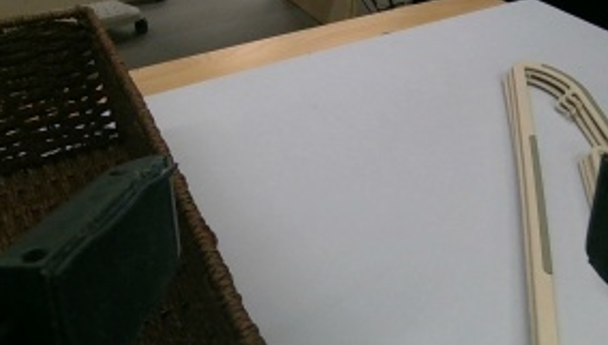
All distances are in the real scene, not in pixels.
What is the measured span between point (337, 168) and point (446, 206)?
0.092 metres

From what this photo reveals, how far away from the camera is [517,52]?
1.754 ft

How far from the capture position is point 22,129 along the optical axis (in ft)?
1.182

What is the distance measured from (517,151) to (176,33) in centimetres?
171.4

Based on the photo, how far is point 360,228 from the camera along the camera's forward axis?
33.4 centimetres

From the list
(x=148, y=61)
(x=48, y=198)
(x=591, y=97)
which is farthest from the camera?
(x=148, y=61)

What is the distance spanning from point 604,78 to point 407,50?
0.222 meters

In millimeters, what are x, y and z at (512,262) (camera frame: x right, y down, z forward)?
(142, 61, 310)

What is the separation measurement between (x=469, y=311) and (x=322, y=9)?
1836 mm

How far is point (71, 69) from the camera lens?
13.81 inches

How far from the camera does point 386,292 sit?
0.965 ft

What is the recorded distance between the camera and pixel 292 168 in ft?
1.254

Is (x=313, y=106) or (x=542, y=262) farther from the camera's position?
(x=313, y=106)

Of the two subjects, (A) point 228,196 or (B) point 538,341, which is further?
(A) point 228,196

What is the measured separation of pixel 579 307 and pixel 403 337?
116 mm

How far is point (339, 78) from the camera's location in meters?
0.488

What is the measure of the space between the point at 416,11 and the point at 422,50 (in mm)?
155

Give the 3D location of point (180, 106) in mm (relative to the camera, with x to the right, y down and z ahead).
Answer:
(-116, -64, 448)

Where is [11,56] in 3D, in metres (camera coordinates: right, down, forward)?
(-0.201, -0.080, 0.328)

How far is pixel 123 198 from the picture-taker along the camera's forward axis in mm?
79

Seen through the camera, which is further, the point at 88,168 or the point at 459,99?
the point at 459,99

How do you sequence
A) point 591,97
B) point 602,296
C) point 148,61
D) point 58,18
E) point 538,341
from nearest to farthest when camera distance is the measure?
point 538,341
point 602,296
point 58,18
point 591,97
point 148,61

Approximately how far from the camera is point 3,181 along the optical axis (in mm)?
364
